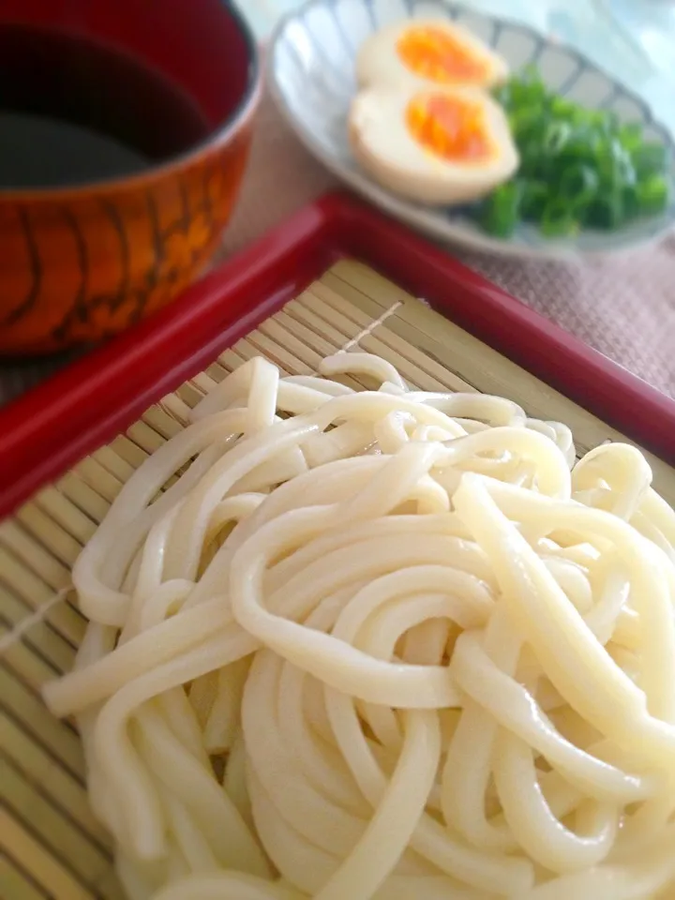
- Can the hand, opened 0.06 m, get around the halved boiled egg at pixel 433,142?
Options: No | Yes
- Yes
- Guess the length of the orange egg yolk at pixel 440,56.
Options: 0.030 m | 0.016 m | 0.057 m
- 0.030 m
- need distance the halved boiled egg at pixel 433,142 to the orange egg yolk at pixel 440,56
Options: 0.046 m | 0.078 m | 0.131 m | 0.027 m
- 0.046 m
